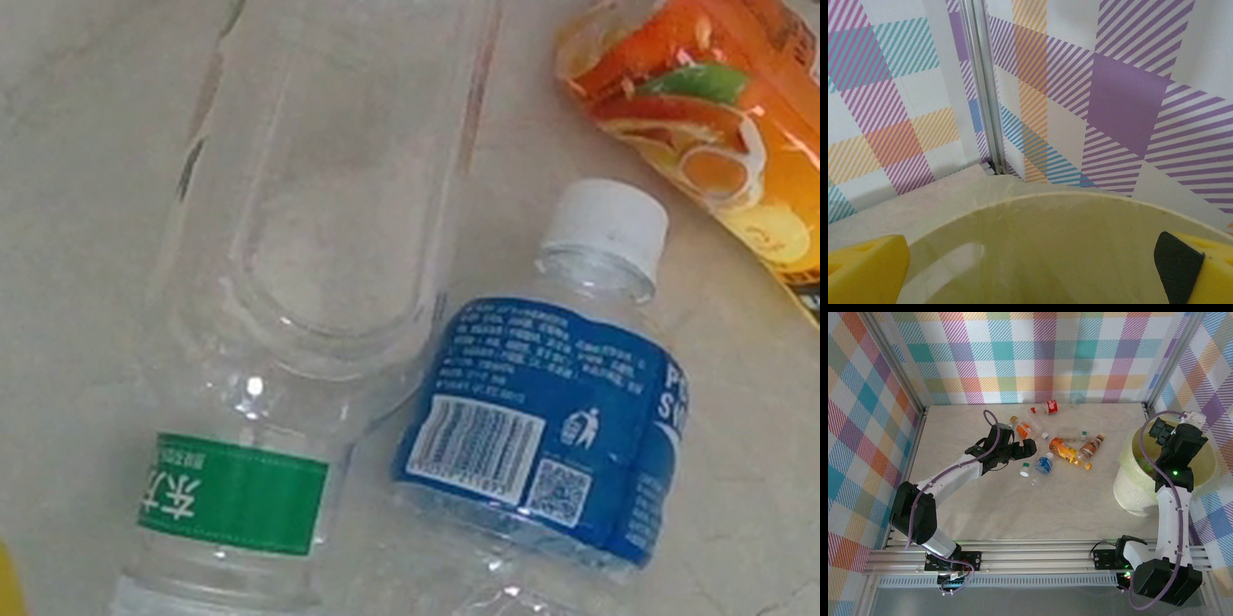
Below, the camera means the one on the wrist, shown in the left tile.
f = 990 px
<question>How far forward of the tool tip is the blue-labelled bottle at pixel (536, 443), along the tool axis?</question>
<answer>10.0cm</answer>
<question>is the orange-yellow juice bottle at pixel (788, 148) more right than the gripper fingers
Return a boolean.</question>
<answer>true</answer>
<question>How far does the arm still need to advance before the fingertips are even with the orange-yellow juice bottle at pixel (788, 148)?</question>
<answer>18.4cm</answer>
